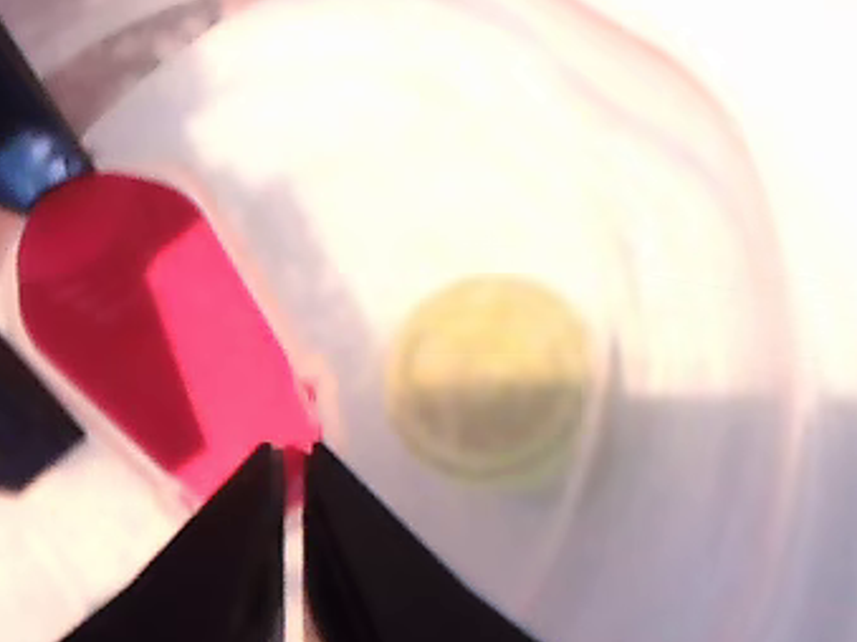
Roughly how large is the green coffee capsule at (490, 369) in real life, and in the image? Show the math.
Real size ~ 3.6 cm
Endpoints: (468, 481), (509, 275)
Apparent size = sqrt((509 - 468)**2 + (481 - 275)**2) = 210 px
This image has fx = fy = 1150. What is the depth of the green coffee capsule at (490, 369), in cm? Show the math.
Distance from the camera = focal length * real size / apparent size = 1150 * 3.6 / 210 = 19.7 cm
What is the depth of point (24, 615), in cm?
20.7
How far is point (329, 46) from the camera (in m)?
0.222
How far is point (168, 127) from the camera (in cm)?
22.8
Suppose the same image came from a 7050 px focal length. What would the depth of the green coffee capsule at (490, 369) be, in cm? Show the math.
Distance from the camera = focal length * real size / apparent size = 7050 * 3.6 / 210 = 120.9 cm
